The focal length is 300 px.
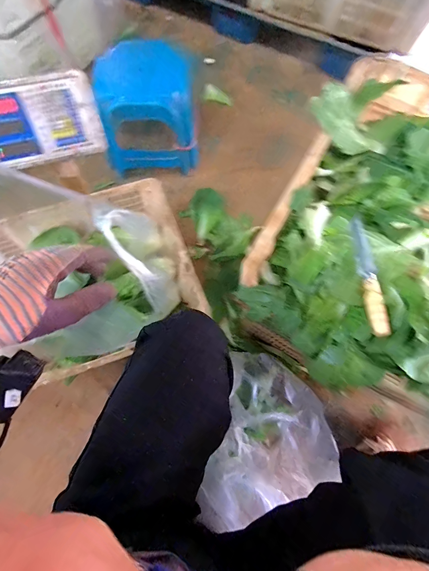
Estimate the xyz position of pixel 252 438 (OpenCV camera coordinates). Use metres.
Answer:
(0.090, 0.358, 0.692)

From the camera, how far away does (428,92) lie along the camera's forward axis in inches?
27.77

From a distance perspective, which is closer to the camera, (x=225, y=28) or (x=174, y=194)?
(x=174, y=194)

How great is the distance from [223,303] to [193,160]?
18.56 inches

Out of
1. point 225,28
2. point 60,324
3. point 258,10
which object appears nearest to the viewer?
point 60,324

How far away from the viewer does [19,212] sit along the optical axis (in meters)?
0.62

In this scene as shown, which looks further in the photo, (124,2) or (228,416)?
(124,2)

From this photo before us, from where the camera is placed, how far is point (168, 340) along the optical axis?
1.372 feet

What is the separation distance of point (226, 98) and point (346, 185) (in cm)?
67.1

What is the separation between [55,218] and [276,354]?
606 mm

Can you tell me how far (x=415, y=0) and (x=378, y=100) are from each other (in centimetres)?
45.7

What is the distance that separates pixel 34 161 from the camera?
61.5 centimetres

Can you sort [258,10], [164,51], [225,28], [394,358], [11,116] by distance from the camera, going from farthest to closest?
[225,28], [258,10], [164,51], [11,116], [394,358]

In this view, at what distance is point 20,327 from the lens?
253 millimetres

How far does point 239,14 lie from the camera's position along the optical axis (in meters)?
1.14

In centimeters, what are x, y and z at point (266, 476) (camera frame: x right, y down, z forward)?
(11.7, 42.4, 65.8)

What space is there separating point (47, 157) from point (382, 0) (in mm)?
1082

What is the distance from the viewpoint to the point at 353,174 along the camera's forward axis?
0.64 metres

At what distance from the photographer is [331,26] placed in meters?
1.01

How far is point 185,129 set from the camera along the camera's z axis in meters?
0.86

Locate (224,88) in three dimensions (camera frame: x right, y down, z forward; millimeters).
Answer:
(38, -738, 1107)

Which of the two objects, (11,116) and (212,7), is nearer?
(11,116)

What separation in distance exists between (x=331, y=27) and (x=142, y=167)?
0.81 metres
